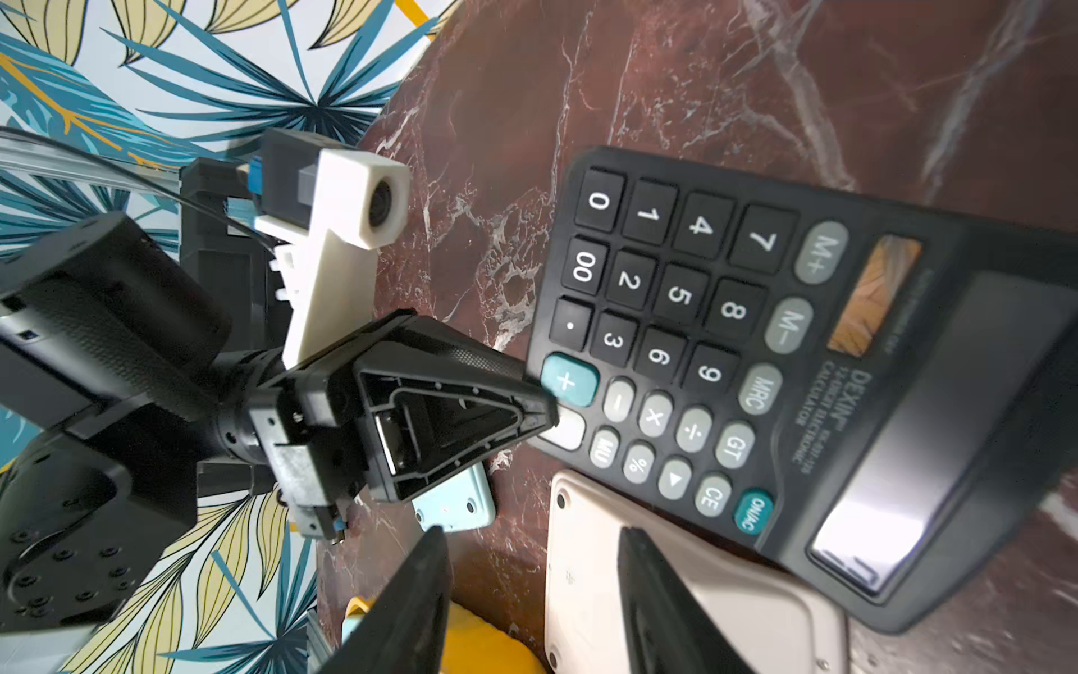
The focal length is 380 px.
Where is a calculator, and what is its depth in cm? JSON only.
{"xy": [803, 356], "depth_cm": 11.7}
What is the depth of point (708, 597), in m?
0.150
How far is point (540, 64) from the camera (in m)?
0.263
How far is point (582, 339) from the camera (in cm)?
14.4
